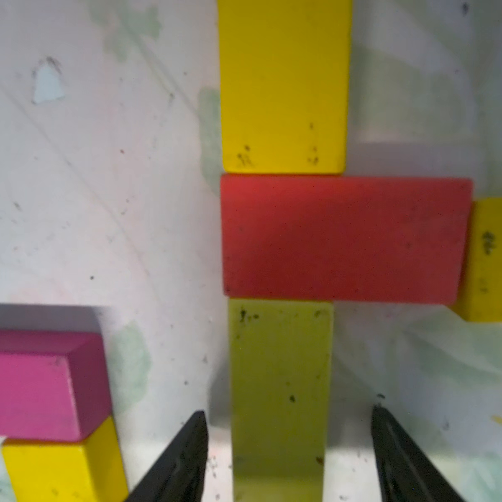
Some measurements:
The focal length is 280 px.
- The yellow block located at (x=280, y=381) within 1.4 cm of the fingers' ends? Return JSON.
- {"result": false}
